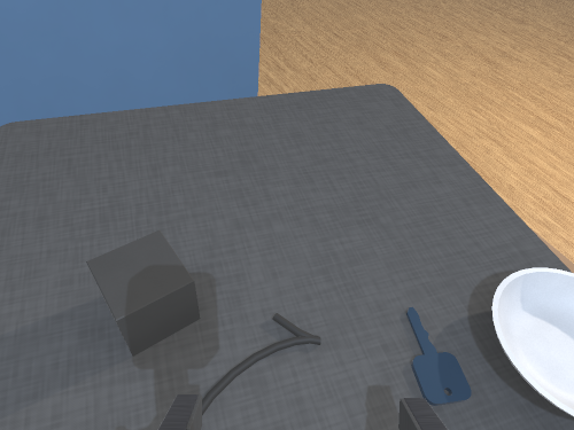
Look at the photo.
<question>what correction lines the end effector up with the key? horizontal and vertical
(in mm)</question>
<answer>73 mm right and 0 mm up, roughly.</answer>
<question>what correction lines the end effector up with the bowl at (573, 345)? horizontal and vertical
(in mm)</question>
<answer>154 mm right and 7 mm up, roughly.</answer>
<question>what correction lines the end effector up with the block? horizontal and vertical
(in mm)</question>
<answer>71 mm left and 47 mm up, roughly.</answer>
<question>what correction lines the end effector up with the surface at (389, 362)? horizontal and vertical
(in mm)</question>
<answer>50 mm right and 2 mm up, roughly.</answer>
<question>what correction lines the end effector up with the surface at (452, 315)? horizontal and vertical
(in mm)</question>
<answer>92 mm right and 19 mm up, roughly.</answer>
<question>How far must the end effector move forward until its tips are level with the bowl (mm)?</question>
<answer>Approx. 53 mm.</answer>
